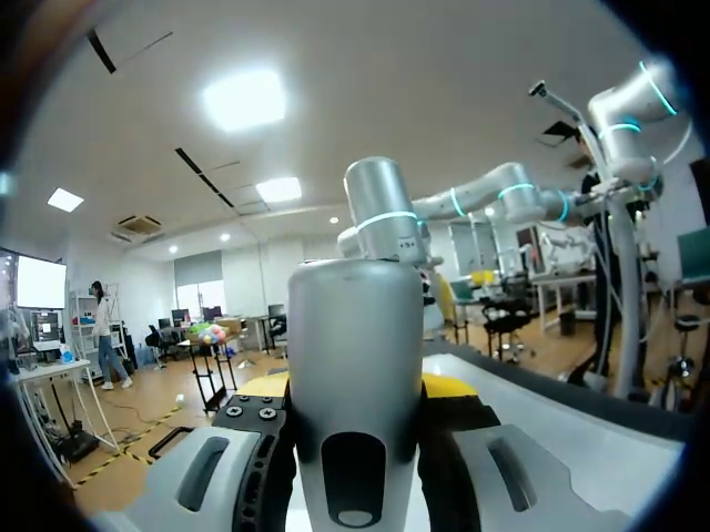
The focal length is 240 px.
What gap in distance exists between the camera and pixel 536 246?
4526 mm

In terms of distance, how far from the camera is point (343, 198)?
3.940 metres

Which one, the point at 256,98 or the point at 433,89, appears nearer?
the point at 256,98

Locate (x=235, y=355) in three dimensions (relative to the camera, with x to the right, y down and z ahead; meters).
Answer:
(-2.663, 1.731, 4.301)

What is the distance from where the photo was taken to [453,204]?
68.4cm

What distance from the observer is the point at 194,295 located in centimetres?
435.6

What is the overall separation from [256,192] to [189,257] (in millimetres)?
2942

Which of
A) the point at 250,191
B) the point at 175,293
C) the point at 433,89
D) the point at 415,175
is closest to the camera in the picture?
the point at 433,89

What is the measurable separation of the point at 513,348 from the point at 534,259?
140.17 inches

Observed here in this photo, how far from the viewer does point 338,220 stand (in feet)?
15.481

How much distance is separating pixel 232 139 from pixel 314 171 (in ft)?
4.191

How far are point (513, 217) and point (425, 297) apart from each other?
49.0cm

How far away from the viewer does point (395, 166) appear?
1.171ft

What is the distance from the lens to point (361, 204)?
13.46 inches

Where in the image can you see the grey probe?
(355, 331)

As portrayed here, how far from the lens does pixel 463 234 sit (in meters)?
4.822

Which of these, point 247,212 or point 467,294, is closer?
point 467,294

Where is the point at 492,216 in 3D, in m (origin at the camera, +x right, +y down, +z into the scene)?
(3.040, -1.334, 4.732)
